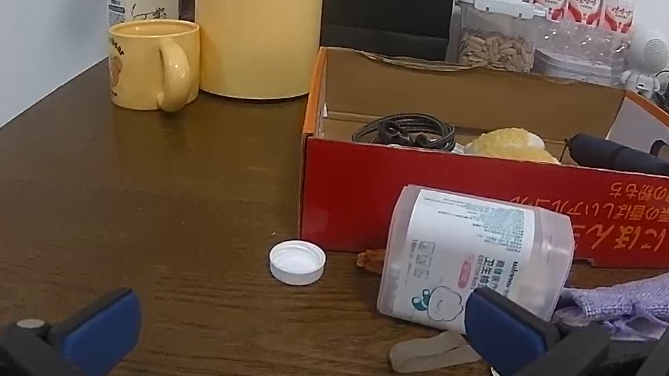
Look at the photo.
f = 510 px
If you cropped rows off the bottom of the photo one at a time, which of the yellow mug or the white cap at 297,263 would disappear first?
The white cap
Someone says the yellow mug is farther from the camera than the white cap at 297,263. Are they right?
Yes
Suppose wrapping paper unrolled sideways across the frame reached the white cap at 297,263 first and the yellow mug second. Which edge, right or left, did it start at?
Right
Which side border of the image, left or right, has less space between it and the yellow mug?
Left
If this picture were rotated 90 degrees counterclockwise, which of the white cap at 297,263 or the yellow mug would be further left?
The yellow mug
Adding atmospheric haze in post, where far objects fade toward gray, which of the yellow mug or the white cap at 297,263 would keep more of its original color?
The white cap
